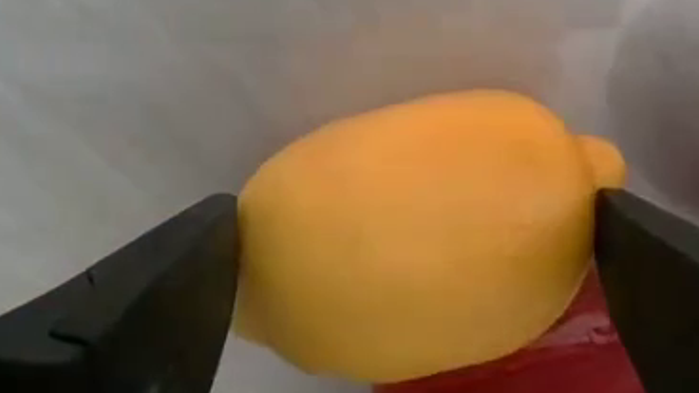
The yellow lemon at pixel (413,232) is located 0.4 inches from the end effector's fingertips.
